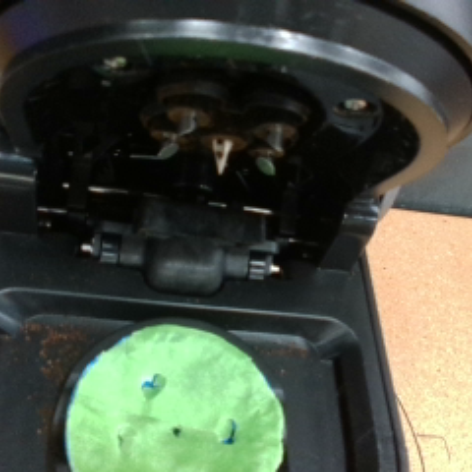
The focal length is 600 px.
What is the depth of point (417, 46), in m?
0.095
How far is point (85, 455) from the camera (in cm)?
13.5
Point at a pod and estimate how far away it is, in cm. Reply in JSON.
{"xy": [174, 408], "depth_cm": 14.7}
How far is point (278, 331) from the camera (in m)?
0.178
